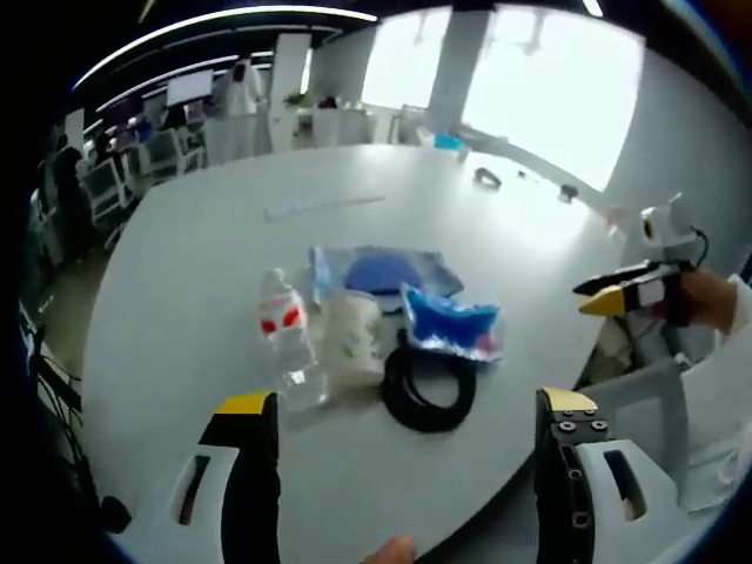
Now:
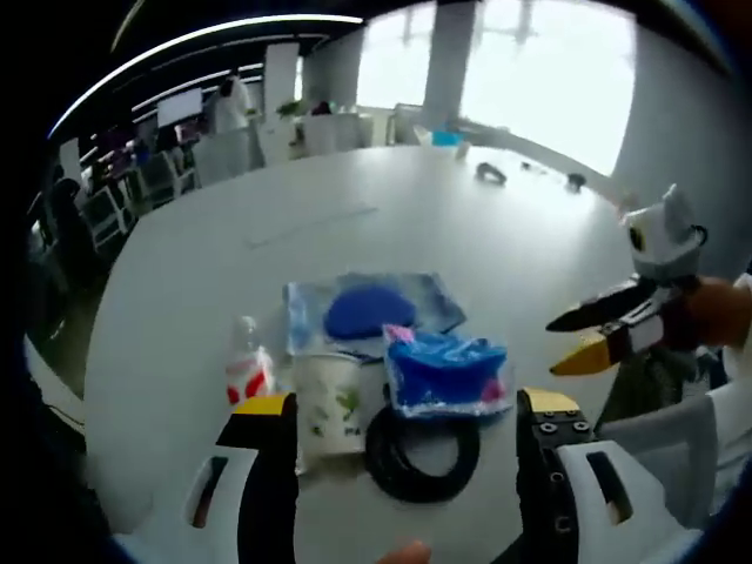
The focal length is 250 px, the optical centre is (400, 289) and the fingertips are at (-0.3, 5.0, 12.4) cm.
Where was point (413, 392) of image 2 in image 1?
[425, 332]
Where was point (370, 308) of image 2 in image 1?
[385, 272]
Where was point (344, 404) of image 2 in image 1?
[371, 333]
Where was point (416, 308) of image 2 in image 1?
[422, 277]
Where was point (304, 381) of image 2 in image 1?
[339, 309]
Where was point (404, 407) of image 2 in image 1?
[419, 341]
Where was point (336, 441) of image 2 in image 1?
[364, 361]
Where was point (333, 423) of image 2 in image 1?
[362, 346]
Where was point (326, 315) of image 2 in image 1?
[345, 277]
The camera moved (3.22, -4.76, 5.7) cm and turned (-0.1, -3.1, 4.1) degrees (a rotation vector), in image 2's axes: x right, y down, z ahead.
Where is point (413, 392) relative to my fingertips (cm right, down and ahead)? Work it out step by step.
Match in image 1: (425, 332)
Lens distortion: too large to triangulate
Depth by eye: about 20.4 cm
Right of the camera: about 1.1 cm
Down from the camera: about 9.0 cm
Offset = (right, down, depth) - fingertips = (1.1, 9.0, 20.4) - (-0.3, 5.0, 12.4) = (1.4, 4.0, 8.0) cm
Between the fingers? no
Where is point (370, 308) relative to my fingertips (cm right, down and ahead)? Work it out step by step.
Match in image 1: (385, 272)
Lens distortion: small
Corrected for the turn = (385, 272) rotated by (0.1, 3.1, -4.1) degrees = (397, 272)
Shift in y = 272 - 308 = -36 px
Pixels from centre = 272 - 289 = -17 px
Depth = (focal length * move down - pixels from centre * move ahead) / shift = (250 * (-4.76) - (-17) * 5.7) / (-36) = (-1190 - (-96.9)) / (-36) = -1093.1 / (-36) = 30.4 cm
Right of the camera = (x - centre x) * depth / focal length = (370 - 400) * 30.4 / 250 = -3.6 cm
Down from the camera = (y - centre y) * depth / focal length = (308 - 289) * 30.4 / 250 = 2.3 cm
Offset = (right, down, depth) - fingertips = (-3.6, 2.3, 30.4) - (-0.3, 5.0, 12.4) = (-3.3, -2.7, 18.0) cm
Between the fingers? no
